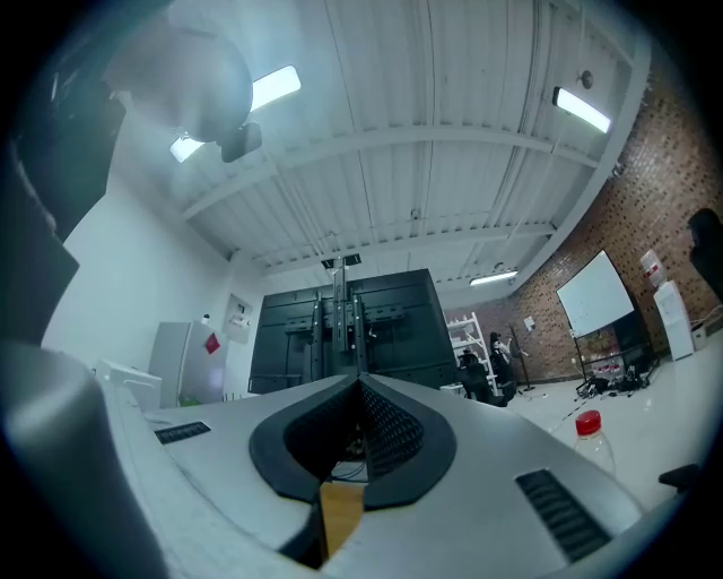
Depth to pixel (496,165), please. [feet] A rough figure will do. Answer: I'd estimate 5 ft.
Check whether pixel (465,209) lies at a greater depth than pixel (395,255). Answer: Nope.
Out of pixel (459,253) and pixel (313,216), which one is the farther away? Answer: That would be pixel (459,253).
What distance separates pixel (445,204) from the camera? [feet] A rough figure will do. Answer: 7 ft or so.
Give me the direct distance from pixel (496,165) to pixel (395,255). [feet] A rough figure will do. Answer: I get 7 ft.
